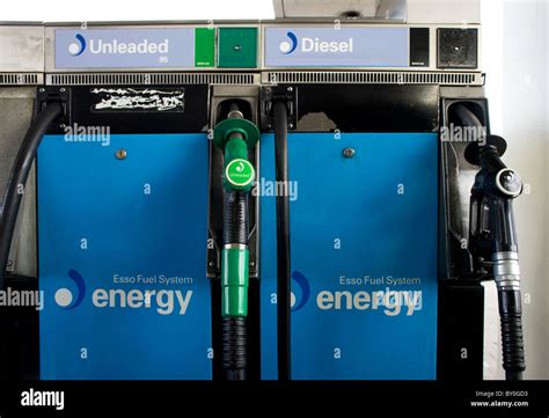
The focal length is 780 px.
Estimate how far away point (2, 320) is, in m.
1.747
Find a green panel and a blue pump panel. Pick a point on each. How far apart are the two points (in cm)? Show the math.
Green panel: pixel (238, 48), depth ≈ 175.9 cm
Blue pump panel: pixel (354, 256), depth ≈ 172.1 cm
Gap in the image plane ≈ 53.4 cm
Depth gap = 175.9 − 172.1 = 3.8 cm
Total distance = √(gap in the image plane² + depth gap²) = √(53.4² + 3.8²) = 53.5 cm
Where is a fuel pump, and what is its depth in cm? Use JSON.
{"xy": [235, 235], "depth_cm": 151.1}
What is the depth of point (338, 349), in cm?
170.9
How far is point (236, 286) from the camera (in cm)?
148.3
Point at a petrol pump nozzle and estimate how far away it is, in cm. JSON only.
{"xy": [498, 242], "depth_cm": 154.6}
